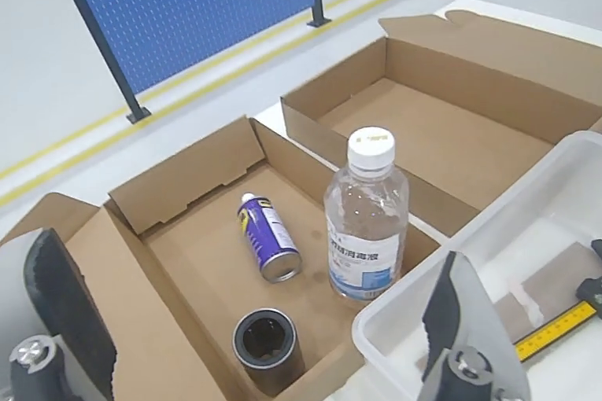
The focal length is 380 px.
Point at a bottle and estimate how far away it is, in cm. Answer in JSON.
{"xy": [368, 219], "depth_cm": 26.9}
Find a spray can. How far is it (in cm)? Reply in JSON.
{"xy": [269, 238], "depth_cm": 38.0}
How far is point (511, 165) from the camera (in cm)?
44.2
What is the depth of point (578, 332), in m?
0.313
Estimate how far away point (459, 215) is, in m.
0.362
